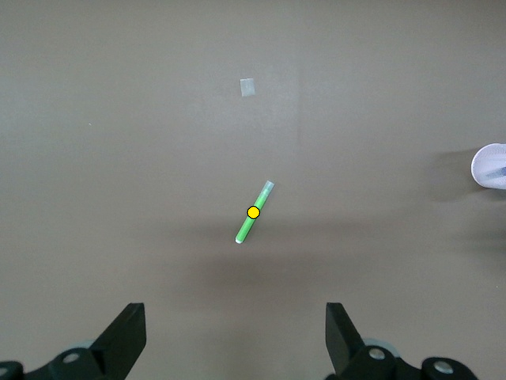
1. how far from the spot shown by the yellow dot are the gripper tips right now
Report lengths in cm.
41.7 centimeters
